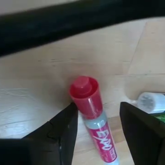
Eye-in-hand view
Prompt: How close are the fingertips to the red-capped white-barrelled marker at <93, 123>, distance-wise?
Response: Around 1.6 cm, I'd say.

